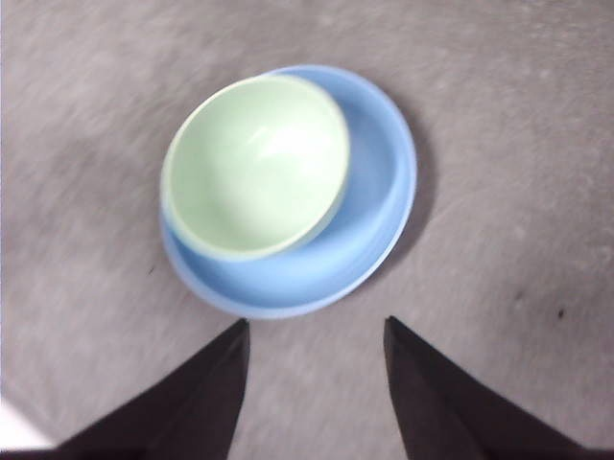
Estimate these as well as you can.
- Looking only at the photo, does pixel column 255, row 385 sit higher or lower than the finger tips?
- lower
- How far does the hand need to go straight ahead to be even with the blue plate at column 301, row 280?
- approximately 17.7 cm
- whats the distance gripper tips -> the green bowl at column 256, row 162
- approximately 25.2 cm
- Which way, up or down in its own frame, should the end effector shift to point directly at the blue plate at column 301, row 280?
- down
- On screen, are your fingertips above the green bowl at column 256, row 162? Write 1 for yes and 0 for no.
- 0
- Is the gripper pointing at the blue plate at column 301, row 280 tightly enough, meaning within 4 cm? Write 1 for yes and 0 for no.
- 0
